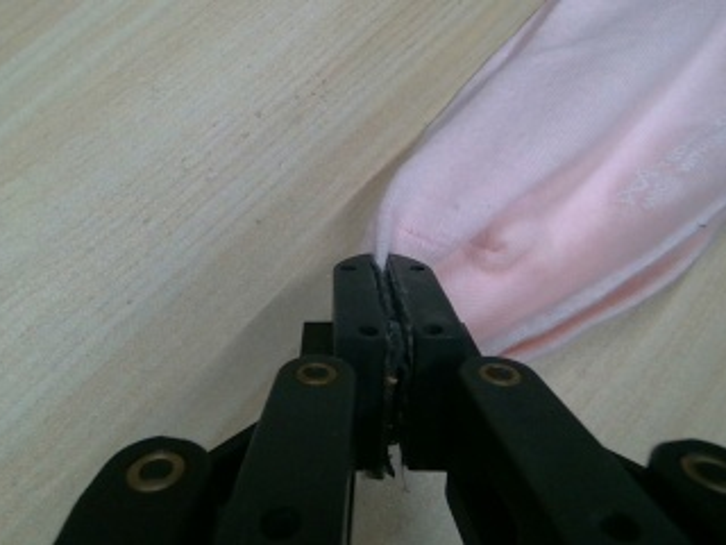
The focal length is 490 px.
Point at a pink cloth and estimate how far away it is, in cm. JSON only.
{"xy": [581, 169], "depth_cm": 11.3}
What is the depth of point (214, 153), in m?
0.122
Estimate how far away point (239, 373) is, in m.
0.109
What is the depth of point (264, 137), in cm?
12.5
